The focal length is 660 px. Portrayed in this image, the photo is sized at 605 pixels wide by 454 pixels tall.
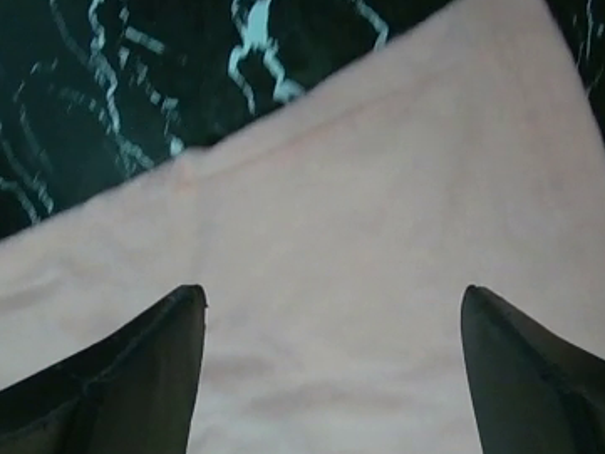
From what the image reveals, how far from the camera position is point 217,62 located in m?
0.251

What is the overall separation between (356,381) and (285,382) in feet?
0.112

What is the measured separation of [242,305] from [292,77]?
0.105 meters

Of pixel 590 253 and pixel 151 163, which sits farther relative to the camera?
pixel 151 163

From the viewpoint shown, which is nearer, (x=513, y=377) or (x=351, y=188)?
(x=513, y=377)

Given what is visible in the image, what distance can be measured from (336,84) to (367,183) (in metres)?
0.039

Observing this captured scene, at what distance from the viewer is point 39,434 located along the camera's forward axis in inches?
2.81

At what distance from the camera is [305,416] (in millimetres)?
304

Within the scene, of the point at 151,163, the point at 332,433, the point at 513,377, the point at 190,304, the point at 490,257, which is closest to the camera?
the point at 513,377

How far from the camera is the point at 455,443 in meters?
0.281

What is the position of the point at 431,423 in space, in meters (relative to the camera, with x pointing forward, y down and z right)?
(0.281, 0.084, 0.056)

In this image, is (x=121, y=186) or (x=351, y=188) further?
(x=121, y=186)

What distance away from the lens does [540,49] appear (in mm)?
206

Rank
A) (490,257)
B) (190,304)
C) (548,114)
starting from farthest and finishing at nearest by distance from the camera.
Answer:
(490,257)
(548,114)
(190,304)

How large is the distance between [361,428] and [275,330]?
5.9cm

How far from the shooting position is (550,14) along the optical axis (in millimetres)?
202

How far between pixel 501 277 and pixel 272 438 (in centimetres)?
14.2

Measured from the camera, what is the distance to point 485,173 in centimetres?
22.9

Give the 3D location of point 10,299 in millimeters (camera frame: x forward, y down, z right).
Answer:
(342, 37, -148)

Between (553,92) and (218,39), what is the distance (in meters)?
0.122

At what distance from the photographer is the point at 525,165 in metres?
0.223

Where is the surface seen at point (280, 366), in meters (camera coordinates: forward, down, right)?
(0.297, 0.062, -0.009)

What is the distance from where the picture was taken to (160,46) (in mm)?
257
